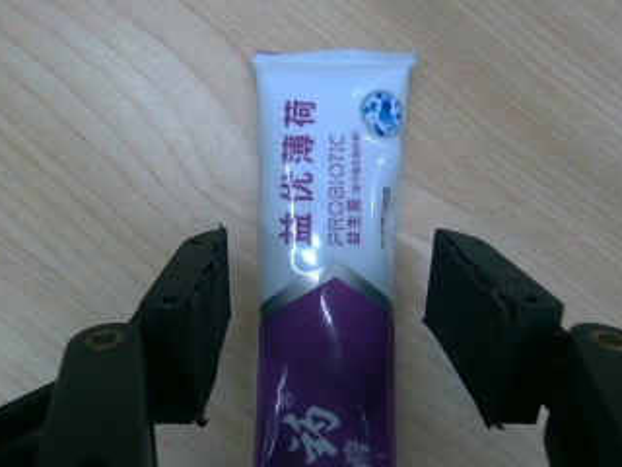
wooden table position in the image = column 30, row 146
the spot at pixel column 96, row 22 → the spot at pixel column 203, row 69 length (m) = 0.036
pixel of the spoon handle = spoon handle not found
